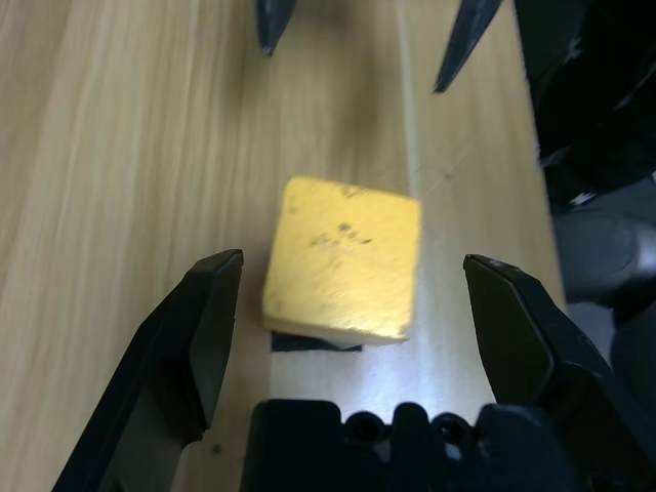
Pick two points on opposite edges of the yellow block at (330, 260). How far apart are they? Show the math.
True size ≈ 3.8 cm
Opposite edges: (273, 251), (414, 275)
Size in the image = √((414 − 273)² + (275 − 251)²) = 143 px
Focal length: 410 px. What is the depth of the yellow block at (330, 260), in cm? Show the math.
Distance from the camera = focal length × true size / size in the image = 410 × 3.8 / 143 = 10.9 cm
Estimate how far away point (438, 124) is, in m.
0.264
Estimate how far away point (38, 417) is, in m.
0.189
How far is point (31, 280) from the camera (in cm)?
20.7
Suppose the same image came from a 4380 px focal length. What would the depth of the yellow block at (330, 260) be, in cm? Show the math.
Distance from the camera = focal length × true size / size in the image = 4380 × 3.8 / 143 = 116.4 cm
